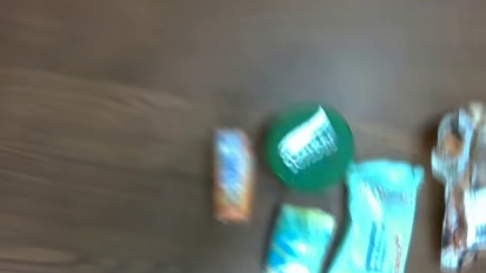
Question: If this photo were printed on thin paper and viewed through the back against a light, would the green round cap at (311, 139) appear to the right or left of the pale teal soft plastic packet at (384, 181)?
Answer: Right.

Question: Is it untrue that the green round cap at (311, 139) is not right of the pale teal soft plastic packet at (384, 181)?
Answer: No.

